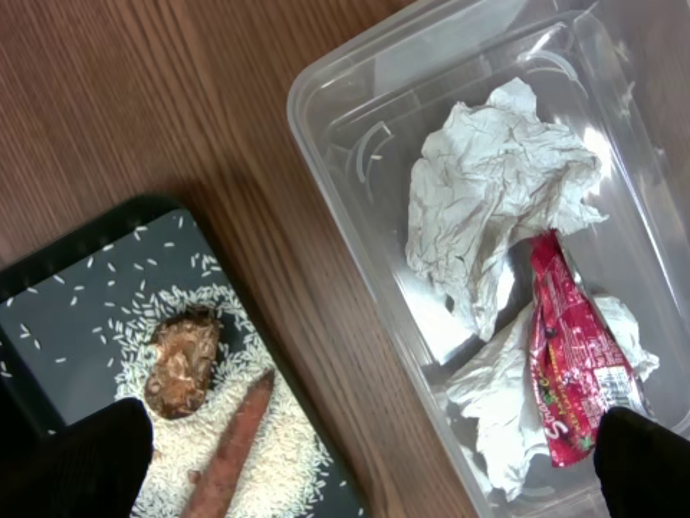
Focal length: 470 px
distance from camera to the red wrapper = 27.3 centimetres
in-plane offset from the tool axis to the brown stick = left 10.0 centimetres and down 18.4 centimetres
required lateral move for the red wrapper = right
remaining stroke from the gripper tips to the brown stick = 12.2 centimetres
